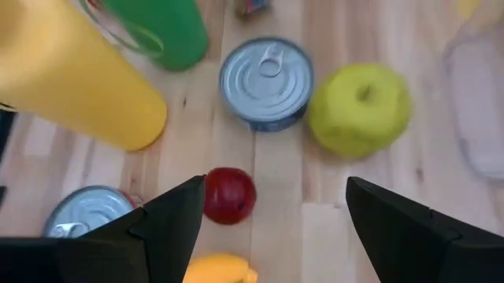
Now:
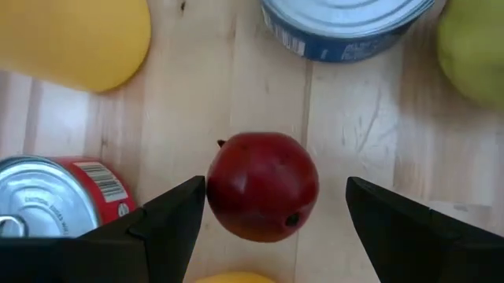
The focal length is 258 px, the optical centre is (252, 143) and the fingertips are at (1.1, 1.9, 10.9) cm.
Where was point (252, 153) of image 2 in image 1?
[221, 177]
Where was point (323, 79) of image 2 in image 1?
[262, 142]
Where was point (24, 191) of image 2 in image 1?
[89, 207]
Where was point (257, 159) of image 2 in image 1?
[224, 180]
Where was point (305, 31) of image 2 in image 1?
[248, 118]
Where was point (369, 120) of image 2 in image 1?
[287, 161]
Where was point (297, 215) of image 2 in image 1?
[243, 203]
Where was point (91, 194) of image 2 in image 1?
[132, 206]
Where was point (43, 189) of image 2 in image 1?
[102, 205]
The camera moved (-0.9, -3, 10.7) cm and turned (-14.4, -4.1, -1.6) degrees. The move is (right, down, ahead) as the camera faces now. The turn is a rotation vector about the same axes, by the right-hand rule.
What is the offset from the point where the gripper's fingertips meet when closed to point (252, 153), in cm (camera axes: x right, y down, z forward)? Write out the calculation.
Match in image 1: (221, 177)
Lens distortion: small
With the camera's turn undone = (221, 177) rotated by (14.4, 4.1, 1.6) degrees = (240, 111)
Shift in y = 111 - 153 = -42 px
Pixels from centre = 111 - 143 = -32 px
Depth = (focal length × move down - pixels from centre × move ahead) / shift = (258 × (-3) - (-32) × 10.7) / (-42) = (-774 - (-342.4)) / (-42) = -431.6 / (-42) = 10.3 cm
Right of the camera = (x - centre x) × depth / focal length = (252 - 252) × 10.3 / 258 = 0.0 cm
Down from the camera = (y - centre y) × depth / focal length = (153 - 143) × 10.3 / 258 = 0.4 cm
Offset = (right, down, depth) - fingertips = (0.0, 0.4, 10.3) - (1.1, 1.9, 10.9) = (-1.1, -1.5, -0.6) cm
Between the fingers? maybe
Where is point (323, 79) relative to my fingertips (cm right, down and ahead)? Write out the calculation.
Match in image 1: (262, 142)
Lens distortion: small
With the camera's turn undone = (262, 142) rotated by (14.4, 4.1, 1.6) degrees = (282, 76)
Shift in x = 282 - 323 = -41 px
Pixels from centre = 282 - 252 = 30 px
Depth = (focal length × move right - pixels from centre × move ahead) / shift = (258 × (-0.9) - 30 × 10.7) / (-41) = (-232.2 - 321) / (-41) = -553.2 / (-41) = 13.5 cm
Right of the camera = (x - centre x) × depth / focal length = (323 - 252) × 13.5 / 258 = 3.7 cm
Down from the camera = (y - centre y) × depth / focal length = (79 - 143) × 13.5 / 258 = -3.3 cm
Offset = (right, down, depth) - fingertips = (3.7, -3.3, 13.5) - (1.1, 1.9, 10.9) = (2.6, -5.2, 2.6) cm
Between the fingers? no
